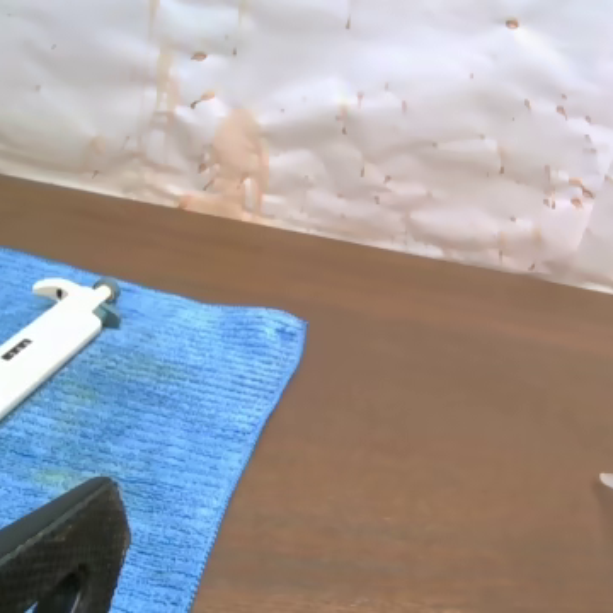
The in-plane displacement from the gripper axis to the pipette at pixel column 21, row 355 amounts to 21.4 centimeters to the left and 9.3 centimeters down.
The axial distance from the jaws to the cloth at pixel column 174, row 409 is 19.7 centimeters.
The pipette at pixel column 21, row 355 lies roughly 30.1 centimeters from the fingertips.
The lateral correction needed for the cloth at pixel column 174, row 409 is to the left.
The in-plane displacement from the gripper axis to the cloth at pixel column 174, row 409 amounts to 13.1 centimeters to the left and 13.3 centimeters down.
